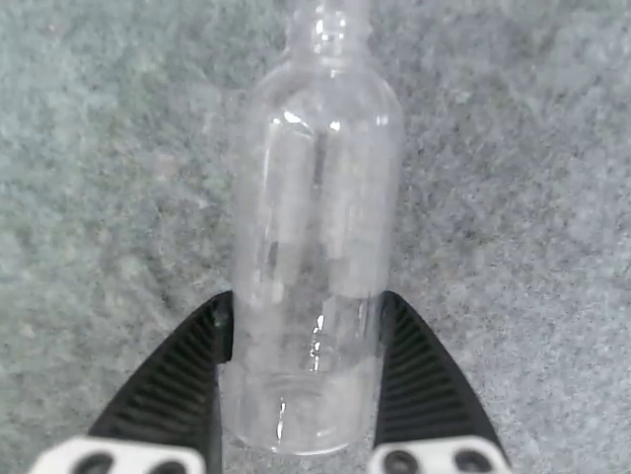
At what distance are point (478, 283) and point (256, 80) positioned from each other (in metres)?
0.10

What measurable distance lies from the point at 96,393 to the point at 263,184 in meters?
0.10

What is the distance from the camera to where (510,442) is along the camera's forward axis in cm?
18.3

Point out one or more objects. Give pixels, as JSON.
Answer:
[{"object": "uncapped bottle", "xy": [315, 197]}]

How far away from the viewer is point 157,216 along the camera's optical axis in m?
0.14

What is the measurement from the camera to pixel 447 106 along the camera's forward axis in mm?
139

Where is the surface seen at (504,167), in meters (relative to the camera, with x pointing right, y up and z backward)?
(0.060, 0.023, -0.148)

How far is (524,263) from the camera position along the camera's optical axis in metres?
0.16

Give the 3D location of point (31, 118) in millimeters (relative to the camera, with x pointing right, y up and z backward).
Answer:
(-83, 34, -126)

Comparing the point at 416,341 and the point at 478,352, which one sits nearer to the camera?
the point at 416,341

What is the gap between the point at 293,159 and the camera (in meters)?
0.12

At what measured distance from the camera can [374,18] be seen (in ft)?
0.42

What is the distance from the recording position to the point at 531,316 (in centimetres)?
16.6

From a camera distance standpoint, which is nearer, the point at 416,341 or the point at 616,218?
the point at 416,341

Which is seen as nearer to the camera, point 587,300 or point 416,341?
point 416,341

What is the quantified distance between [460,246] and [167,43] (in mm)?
112

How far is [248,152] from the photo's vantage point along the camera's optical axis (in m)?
0.12
